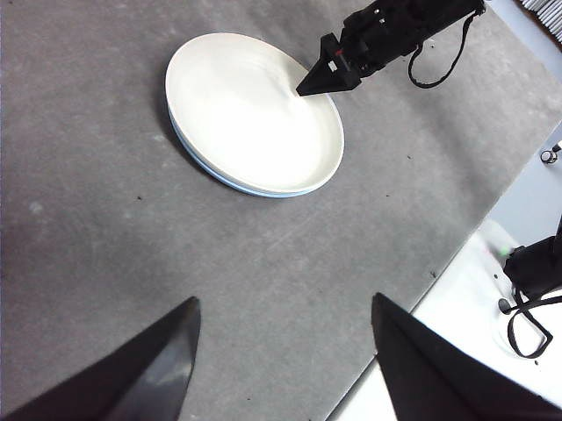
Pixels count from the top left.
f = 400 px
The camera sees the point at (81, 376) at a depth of 7.9 cm.
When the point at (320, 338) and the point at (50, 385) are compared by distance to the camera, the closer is the point at (50, 385).
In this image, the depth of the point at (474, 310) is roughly 46.8 cm.
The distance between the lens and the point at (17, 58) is 37.1 cm.
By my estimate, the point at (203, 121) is 41.6 cm from the camera.
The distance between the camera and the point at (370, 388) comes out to 37.5 cm.
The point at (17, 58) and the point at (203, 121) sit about 17.7 cm from each other.
